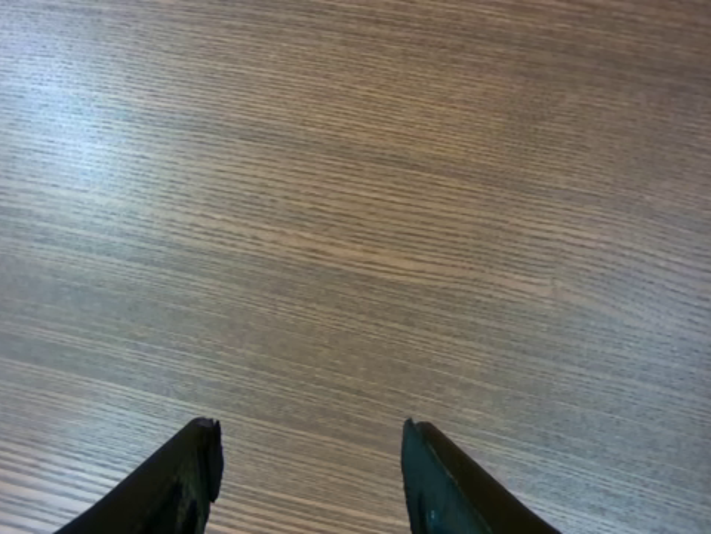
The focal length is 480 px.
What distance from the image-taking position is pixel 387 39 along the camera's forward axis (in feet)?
0.722

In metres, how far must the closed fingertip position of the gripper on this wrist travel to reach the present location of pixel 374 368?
0.141

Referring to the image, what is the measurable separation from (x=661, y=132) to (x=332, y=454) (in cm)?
21.1

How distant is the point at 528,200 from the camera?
0.226 meters

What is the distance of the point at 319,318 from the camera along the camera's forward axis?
0.762 feet

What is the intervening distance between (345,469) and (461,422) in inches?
2.41

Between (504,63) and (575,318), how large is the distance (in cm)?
12.0

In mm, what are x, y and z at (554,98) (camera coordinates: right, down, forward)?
(88, -75, 222)

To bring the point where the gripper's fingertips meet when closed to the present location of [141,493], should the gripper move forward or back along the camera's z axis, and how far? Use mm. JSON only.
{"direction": "back", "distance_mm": 35}

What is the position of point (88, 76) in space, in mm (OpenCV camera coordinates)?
(-131, -94, 223)

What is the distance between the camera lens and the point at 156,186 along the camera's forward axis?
0.227m

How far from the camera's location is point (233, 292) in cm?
23.2

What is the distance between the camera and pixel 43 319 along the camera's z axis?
23.4 cm

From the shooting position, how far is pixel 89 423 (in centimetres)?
23.9

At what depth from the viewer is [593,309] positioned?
0.754ft

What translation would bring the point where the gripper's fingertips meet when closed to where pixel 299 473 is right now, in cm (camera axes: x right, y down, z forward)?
(-1.9, 6.9, 14.5)

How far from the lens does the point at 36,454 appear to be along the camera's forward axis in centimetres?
24.1

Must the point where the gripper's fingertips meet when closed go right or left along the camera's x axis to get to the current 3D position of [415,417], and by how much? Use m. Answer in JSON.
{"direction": "right", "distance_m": 0.038}

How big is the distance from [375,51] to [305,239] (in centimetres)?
9.2

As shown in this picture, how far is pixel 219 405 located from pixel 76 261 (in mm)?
103

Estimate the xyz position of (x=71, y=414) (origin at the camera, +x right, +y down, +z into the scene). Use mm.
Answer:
(-149, 78, 239)

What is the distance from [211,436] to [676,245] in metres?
0.222
